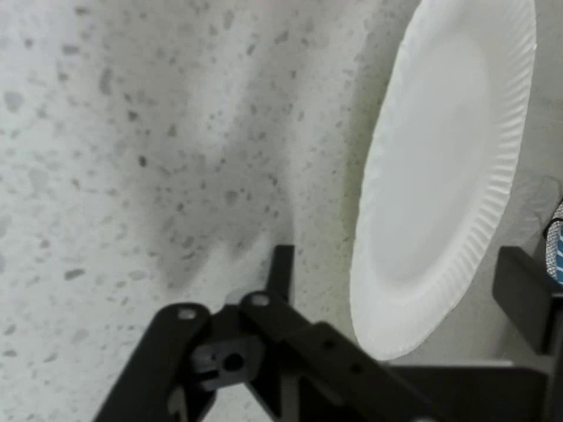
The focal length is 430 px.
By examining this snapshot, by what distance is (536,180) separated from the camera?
0.454 m

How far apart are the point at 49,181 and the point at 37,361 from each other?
0.043m

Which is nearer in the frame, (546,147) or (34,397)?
(34,397)

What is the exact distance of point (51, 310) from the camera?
10.4 centimetres

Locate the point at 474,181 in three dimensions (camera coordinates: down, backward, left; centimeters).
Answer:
(-2.0, -29.1, -13.4)

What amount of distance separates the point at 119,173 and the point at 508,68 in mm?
251

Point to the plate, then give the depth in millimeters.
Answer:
(438, 159), 239 millimeters

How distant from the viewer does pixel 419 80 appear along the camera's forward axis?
0.634ft

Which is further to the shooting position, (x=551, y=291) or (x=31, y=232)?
(x=551, y=291)

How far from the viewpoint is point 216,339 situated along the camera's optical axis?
112mm

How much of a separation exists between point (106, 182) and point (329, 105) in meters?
0.084

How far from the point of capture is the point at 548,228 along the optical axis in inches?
22.71

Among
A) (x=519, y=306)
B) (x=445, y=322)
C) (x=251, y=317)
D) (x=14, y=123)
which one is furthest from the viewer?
(x=445, y=322)

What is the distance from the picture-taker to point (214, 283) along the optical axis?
140 mm

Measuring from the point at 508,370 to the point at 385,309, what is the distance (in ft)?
0.475

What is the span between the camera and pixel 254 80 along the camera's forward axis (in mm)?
127

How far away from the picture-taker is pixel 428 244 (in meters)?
0.266

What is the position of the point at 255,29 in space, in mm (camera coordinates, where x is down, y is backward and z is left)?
(-51, -122, 7)
